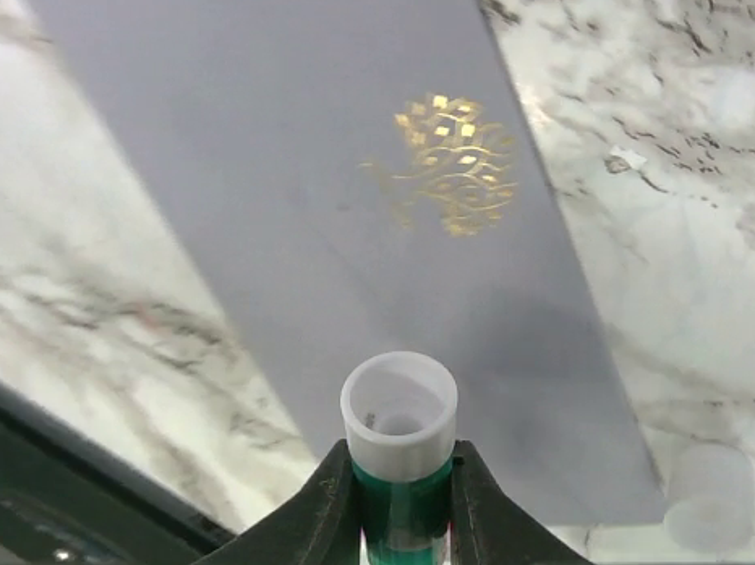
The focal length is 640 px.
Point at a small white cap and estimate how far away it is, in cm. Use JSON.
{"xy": [710, 520], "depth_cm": 17.2}
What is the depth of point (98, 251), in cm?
20.4
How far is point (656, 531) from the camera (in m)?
0.18
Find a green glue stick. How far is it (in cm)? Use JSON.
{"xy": [400, 395], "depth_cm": 11.2}
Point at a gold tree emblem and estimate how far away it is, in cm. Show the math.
Location: (460, 152)
Edge pixels: (404, 142), (505, 204)
Span in the image = √((505 - 404)² + (204 - 142)²) = 119 px
Actual span ≈ 2.7 cm
Depth = focal length × actual span / span in the image = 640 × 2.7 / 119 = 14.5 cm
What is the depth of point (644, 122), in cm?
12.3
